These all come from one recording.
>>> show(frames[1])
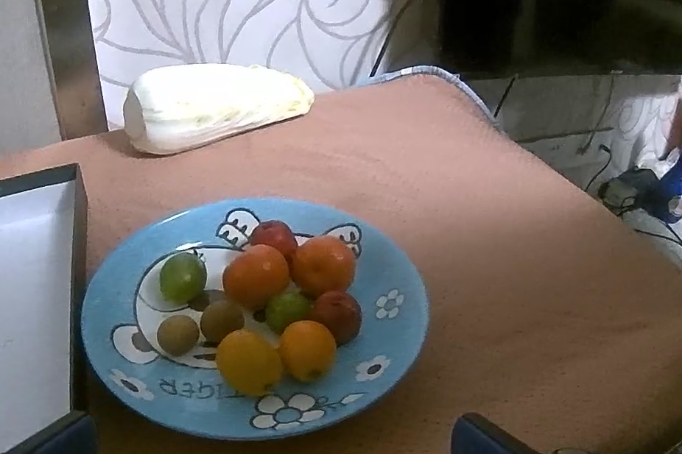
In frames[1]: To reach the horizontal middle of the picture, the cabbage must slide right.
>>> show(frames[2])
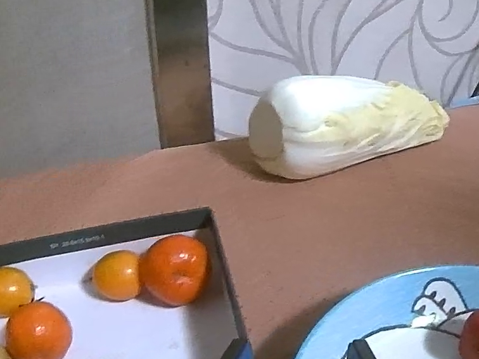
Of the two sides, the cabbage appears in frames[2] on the right.
